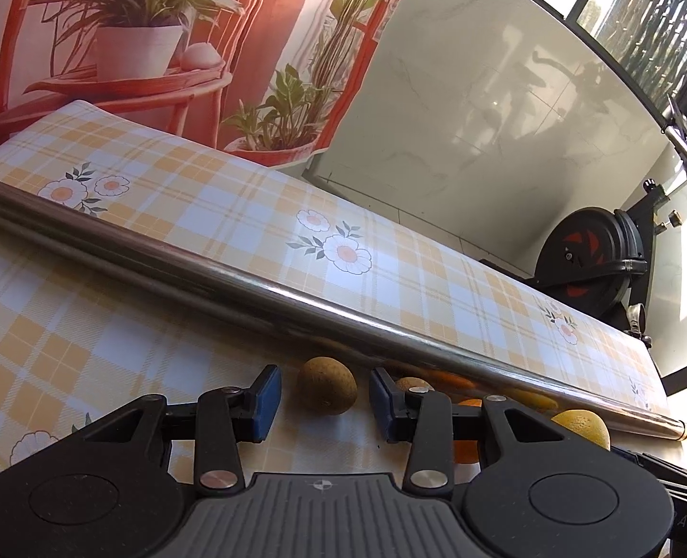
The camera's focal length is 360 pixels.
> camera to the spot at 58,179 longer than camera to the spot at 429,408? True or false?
true
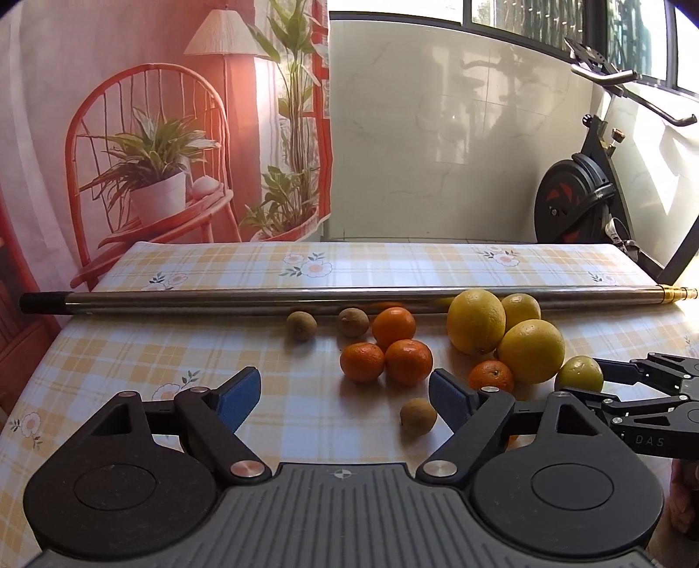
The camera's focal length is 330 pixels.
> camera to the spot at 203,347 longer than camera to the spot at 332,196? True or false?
false
